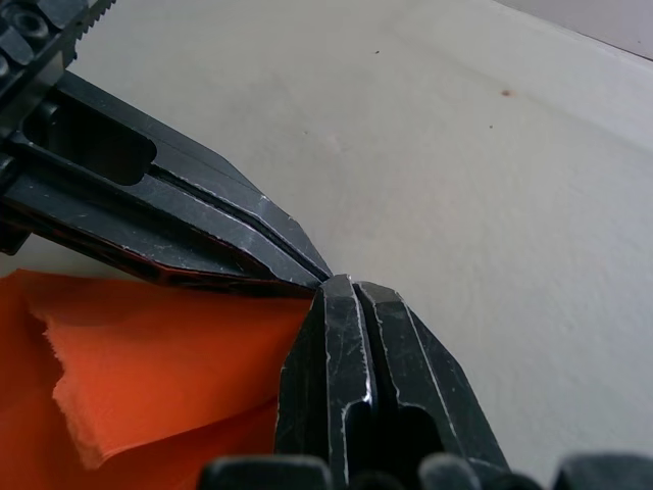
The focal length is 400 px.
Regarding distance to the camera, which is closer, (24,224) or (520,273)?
(24,224)

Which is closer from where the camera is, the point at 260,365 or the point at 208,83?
the point at 260,365

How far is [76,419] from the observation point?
0.077 m

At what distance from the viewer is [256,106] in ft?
0.469

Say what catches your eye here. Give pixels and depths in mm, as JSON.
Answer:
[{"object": "sheet", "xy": [153, 357], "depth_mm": 88}]

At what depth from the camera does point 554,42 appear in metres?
0.158

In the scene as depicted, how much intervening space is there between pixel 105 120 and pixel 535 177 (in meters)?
0.120

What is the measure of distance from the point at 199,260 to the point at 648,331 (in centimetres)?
10.9

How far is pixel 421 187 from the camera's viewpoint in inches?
4.86

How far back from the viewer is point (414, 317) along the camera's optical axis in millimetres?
76

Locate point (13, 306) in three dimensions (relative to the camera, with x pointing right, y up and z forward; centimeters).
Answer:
(-7.3, -1.5, 9.2)

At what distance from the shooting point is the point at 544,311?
0.100m

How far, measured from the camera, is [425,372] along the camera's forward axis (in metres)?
0.064

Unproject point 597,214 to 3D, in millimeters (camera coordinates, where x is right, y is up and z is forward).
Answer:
(80, 8, 116)

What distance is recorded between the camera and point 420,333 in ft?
0.238

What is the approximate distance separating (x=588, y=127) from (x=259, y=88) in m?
0.117

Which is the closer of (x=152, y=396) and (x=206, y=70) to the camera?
(x=152, y=396)

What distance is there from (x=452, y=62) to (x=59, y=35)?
129 mm
